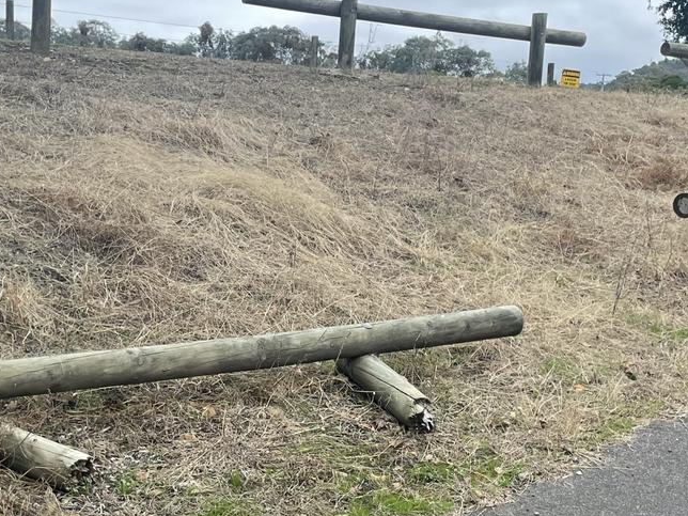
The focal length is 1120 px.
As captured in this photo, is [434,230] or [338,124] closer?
[434,230]

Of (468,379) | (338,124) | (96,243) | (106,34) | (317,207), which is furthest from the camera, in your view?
(106,34)

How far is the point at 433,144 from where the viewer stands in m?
12.1

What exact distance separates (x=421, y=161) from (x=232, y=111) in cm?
212

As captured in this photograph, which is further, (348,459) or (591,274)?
(591,274)

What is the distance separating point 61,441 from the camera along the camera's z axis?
16.1 ft

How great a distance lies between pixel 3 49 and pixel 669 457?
34.6ft

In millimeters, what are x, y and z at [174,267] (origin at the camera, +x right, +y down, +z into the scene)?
(-1084, 63, 7203)

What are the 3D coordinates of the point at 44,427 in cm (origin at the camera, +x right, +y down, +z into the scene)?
(-134, 76, 502)

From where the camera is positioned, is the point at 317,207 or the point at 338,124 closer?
the point at 317,207

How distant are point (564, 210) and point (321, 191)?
7.84 feet

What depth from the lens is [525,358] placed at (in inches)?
256

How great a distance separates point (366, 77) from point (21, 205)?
8939 millimetres

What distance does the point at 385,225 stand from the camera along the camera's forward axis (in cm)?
888

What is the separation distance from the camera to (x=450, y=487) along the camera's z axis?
4.85 m

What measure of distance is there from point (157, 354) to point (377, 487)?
3.99ft

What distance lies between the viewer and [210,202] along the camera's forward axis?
327 inches

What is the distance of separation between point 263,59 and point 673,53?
684 centimetres

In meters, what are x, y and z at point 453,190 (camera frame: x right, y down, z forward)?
(1.01, -0.62, 10.41)

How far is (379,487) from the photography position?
4.82 metres

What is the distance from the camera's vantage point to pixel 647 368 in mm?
6607

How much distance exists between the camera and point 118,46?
18.5 metres

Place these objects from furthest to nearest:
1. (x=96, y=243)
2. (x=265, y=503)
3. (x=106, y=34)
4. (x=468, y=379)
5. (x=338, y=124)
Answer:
(x=106, y=34) > (x=338, y=124) > (x=96, y=243) > (x=468, y=379) > (x=265, y=503)
